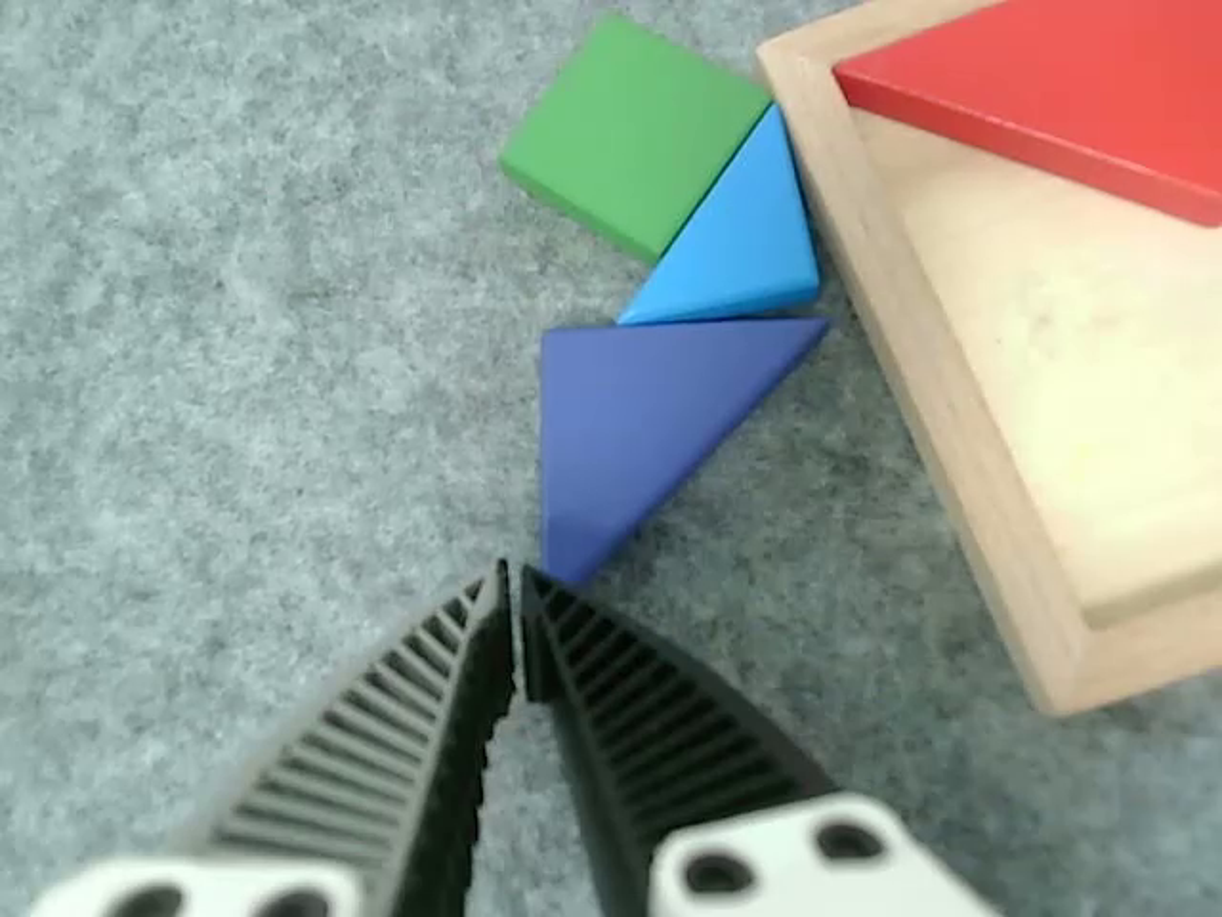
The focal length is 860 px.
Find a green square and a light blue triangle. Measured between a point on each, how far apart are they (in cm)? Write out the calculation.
Green square: at (638, 125), depth ≈ 15.0 cm
Light blue triangle: at (739, 258), depth ≈ 14.3 cm
Offset across the image ≈ 3.0 cm
Depth offset = 15.0 - 14.3 = 0.7 cm
Total distance = sqrt(offset across the image^2 + depth offset^2) = sqrt(3.0^2 + 0.7^2) = 3.1 cm
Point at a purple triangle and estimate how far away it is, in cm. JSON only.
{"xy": [642, 400], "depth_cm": 13.8}
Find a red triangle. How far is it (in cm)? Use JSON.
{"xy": [1096, 94], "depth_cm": 14.0}
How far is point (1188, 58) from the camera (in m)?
0.139
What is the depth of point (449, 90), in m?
0.168
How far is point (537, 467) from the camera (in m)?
0.149
